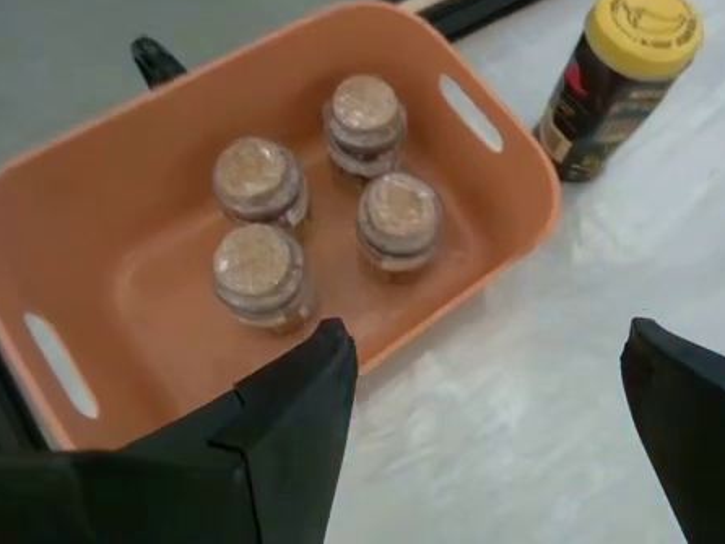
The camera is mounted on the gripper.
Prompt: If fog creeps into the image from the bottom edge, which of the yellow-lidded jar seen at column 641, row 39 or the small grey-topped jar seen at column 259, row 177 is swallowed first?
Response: the small grey-topped jar

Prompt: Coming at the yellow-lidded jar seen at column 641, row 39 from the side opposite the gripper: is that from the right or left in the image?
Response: right

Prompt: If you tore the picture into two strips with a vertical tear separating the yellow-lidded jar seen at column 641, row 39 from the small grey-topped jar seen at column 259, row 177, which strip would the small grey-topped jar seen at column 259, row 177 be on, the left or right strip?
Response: left

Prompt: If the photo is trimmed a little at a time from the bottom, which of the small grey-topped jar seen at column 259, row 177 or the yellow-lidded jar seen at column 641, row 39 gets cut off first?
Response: the small grey-topped jar

